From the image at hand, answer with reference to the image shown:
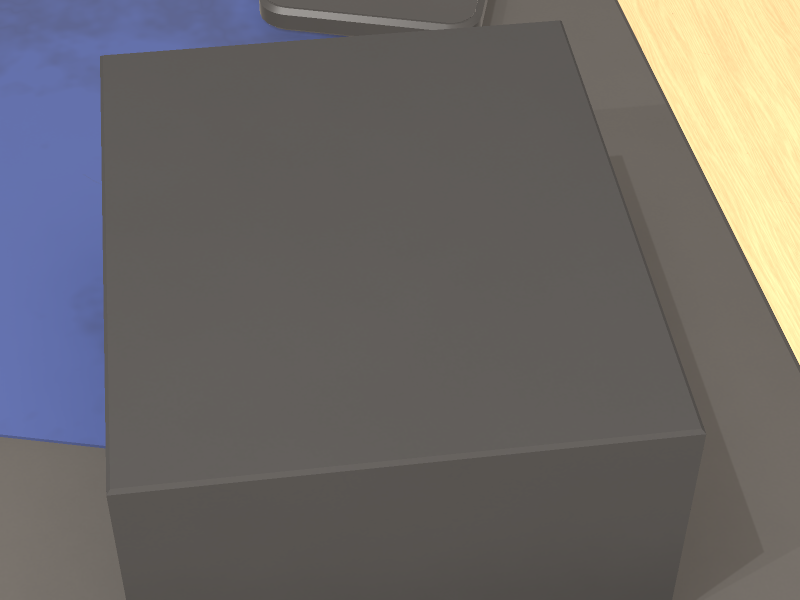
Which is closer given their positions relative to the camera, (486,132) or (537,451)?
(537,451)

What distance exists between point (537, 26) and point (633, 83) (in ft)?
0.302

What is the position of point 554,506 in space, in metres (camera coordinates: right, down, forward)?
(0.030, 0.040, 0.323)

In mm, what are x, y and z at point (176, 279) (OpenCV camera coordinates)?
(-46, -4, 341)

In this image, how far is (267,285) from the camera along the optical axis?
0.340m

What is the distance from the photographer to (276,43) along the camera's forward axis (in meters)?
0.399

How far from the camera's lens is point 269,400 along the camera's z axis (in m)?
0.318

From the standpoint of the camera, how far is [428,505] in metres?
0.317

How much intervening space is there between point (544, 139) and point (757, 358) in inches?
3.30

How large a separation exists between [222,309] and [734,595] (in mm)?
127

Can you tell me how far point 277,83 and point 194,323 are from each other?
3.12 inches

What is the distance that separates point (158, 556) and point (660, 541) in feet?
0.329

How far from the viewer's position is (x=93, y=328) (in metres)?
0.416

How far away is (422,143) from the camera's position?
37.3 centimetres

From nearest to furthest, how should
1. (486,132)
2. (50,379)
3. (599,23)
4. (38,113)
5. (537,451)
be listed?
(537,451)
(486,132)
(50,379)
(38,113)
(599,23)

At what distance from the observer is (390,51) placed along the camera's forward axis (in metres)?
0.397

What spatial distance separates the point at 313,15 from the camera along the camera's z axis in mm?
499

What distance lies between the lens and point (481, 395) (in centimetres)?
31.9

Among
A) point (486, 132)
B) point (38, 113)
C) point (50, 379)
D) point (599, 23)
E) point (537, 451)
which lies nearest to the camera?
point (537, 451)

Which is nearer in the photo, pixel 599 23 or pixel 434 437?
pixel 434 437

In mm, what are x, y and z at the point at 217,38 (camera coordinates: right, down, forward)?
(-55, -79, 502)

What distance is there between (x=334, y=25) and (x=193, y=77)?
0.387 feet
